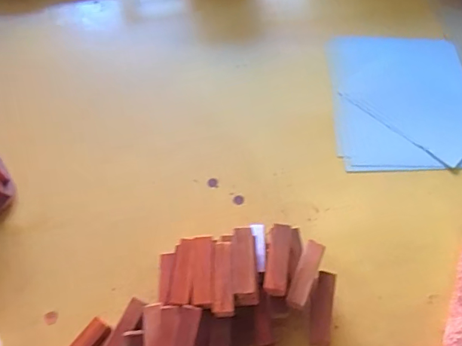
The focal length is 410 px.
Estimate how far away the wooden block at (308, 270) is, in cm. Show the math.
Opposite edges: (318, 242), (294, 309)
Real size ≈ 8.4 cm
Apparent size = √((318 - 294)² + (309 - 242)²) = 71 px
Distance from the camera = focal length · real size / apparent size = 410 · 8.4 / 71 = 48.5 cm
